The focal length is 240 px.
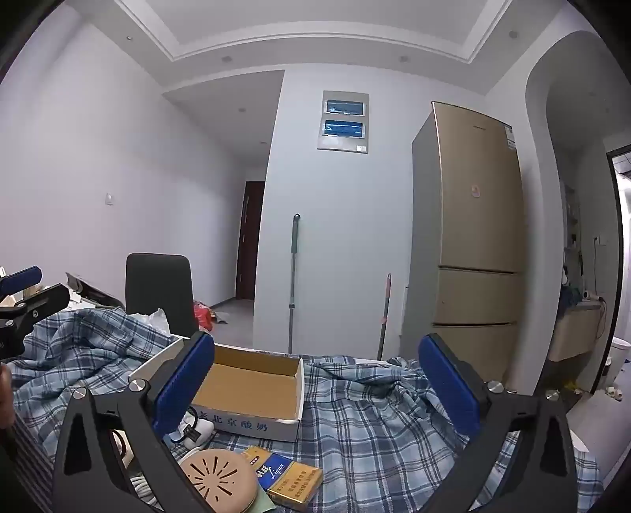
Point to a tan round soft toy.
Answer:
[219,480]

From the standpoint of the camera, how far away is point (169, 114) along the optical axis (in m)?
1.811

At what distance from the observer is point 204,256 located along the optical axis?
3.110 meters

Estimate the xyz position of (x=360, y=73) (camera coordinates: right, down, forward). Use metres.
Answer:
(0.356, -1.456, 1.415)

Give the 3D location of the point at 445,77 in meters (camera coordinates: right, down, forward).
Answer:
(1.064, -1.510, 1.307)

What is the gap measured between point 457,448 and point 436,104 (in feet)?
4.281

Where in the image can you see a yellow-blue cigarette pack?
(286,480)

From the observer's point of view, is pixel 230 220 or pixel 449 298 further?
pixel 230 220

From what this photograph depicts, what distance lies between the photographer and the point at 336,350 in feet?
4.787

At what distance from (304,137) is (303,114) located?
0.667 ft

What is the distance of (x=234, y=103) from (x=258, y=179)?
2.204 metres

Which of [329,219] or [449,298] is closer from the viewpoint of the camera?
[449,298]

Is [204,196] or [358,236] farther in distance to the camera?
[204,196]

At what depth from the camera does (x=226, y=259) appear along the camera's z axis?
3812mm

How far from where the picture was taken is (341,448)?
23.1 cm

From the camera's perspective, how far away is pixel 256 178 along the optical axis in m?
4.210

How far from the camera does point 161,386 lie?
7.0 cm

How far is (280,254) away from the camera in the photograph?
4.889 ft

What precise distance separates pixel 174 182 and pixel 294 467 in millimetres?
2753
